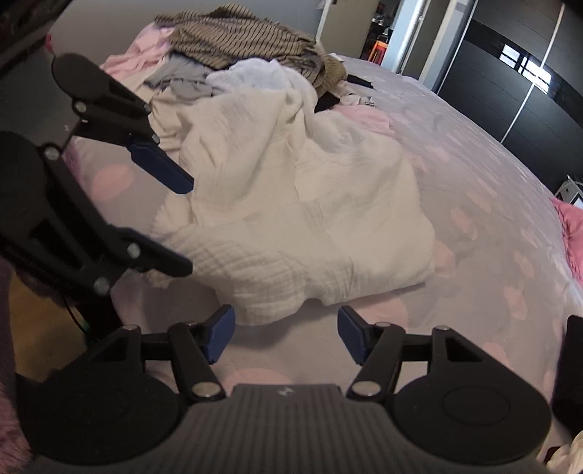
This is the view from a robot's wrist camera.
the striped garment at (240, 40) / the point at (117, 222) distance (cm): 51
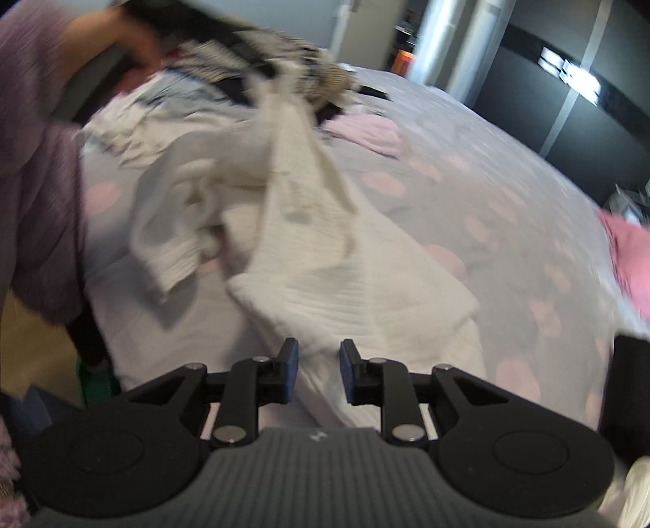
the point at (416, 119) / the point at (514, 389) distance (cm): 81
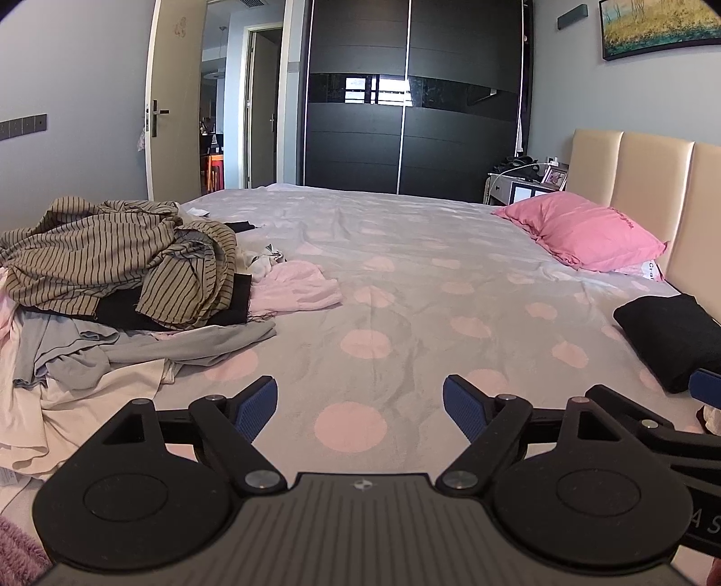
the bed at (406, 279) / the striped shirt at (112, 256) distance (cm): 55
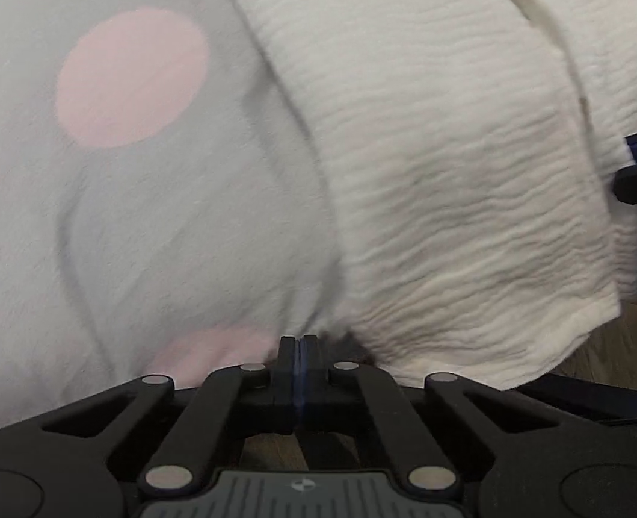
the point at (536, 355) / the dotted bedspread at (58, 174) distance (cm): 22
